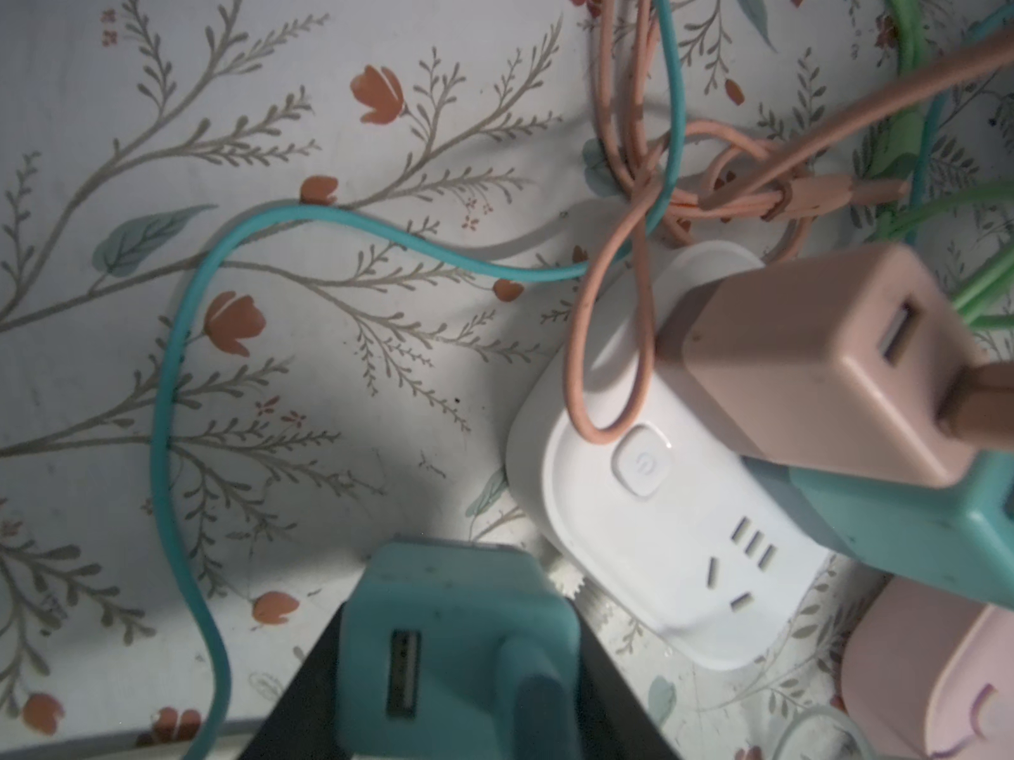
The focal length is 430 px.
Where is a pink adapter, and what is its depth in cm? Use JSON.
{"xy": [949, 663], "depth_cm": 14.6}
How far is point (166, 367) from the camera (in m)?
0.112
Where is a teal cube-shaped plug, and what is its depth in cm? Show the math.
Position in the image: (442, 603)
Opposite edges: (338, 646), (578, 656)
Span in the image = √((578 - 338)² + (656 - 646)²) = 240 px
Physical span ≈ 4.0 cm
Distance from the camera = focal length · physical span / span in the image = 430 · 4.0 / 240 = 7.2 cm
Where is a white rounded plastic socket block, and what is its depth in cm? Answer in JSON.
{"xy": [653, 508], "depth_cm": 11.4}
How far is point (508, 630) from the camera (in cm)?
7.1
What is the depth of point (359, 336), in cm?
12.5
